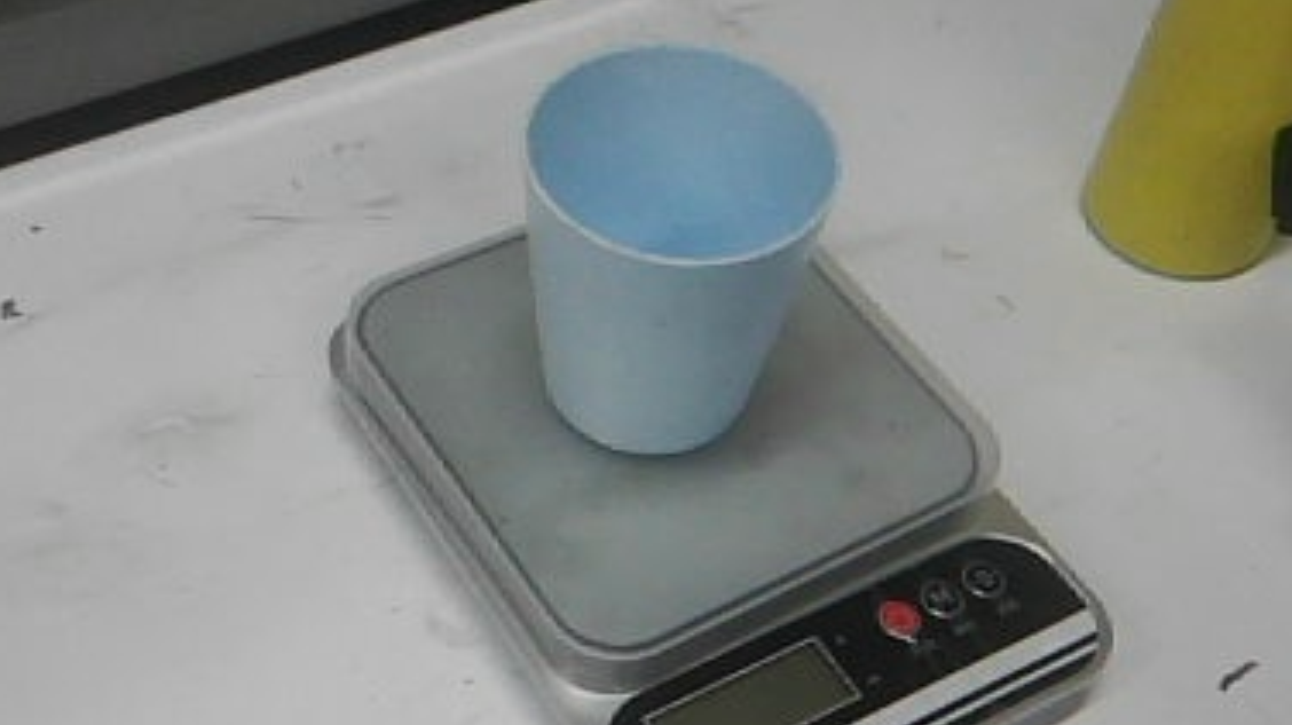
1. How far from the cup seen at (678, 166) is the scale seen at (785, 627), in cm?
12.2 cm
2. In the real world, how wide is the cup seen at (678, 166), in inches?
2.5 in
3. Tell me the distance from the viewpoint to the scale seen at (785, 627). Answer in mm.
437 mm
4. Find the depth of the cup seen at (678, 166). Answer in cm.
43.5 cm
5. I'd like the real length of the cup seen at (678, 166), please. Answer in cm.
9.9 cm
